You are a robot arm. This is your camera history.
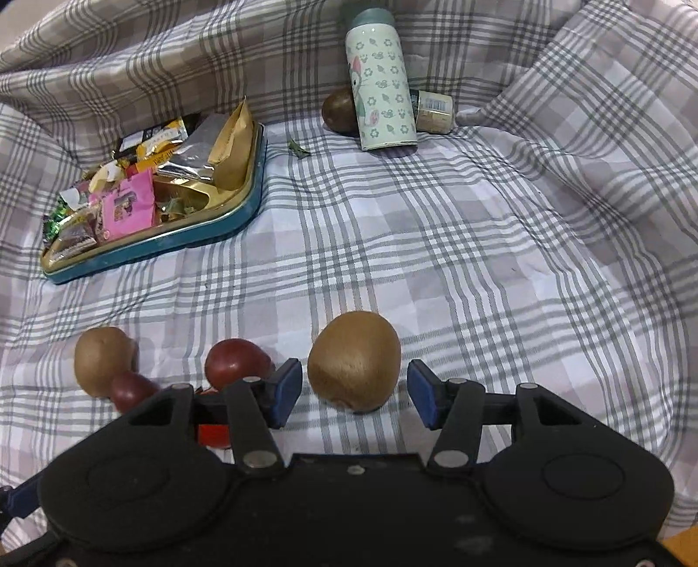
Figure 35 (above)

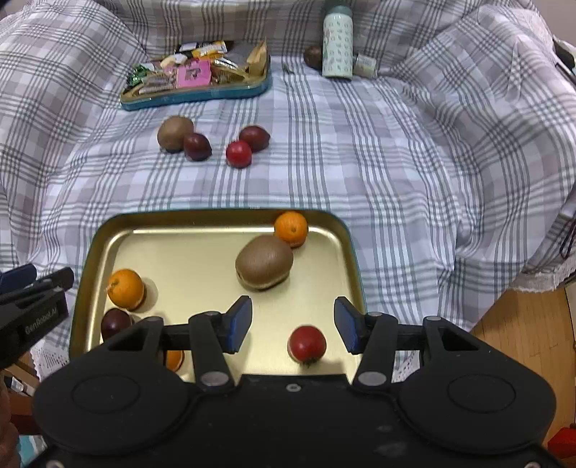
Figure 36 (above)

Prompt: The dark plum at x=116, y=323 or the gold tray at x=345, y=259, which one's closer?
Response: The dark plum

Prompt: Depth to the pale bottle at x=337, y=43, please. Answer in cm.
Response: 44.2 cm

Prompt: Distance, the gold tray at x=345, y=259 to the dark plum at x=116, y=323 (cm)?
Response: 26.0 cm

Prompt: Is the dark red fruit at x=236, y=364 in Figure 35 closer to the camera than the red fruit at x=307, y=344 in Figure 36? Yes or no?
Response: Yes

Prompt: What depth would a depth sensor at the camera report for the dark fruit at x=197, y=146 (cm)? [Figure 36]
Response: 33.1 cm

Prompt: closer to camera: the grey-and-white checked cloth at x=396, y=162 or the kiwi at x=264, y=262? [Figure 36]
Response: The kiwi

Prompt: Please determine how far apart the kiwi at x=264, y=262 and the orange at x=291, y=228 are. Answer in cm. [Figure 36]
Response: 5.5 cm

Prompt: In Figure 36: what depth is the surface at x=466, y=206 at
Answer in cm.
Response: 34.8 cm

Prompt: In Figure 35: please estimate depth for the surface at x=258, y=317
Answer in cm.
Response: 23.1 cm

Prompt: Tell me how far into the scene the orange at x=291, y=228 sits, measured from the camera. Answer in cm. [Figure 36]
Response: 29.6 cm

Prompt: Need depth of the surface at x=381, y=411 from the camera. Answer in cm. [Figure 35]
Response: 19.0 cm

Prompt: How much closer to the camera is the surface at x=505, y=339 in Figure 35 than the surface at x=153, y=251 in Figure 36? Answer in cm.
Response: 8.4 cm

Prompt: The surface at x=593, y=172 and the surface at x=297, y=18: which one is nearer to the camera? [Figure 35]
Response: The surface at x=593, y=172

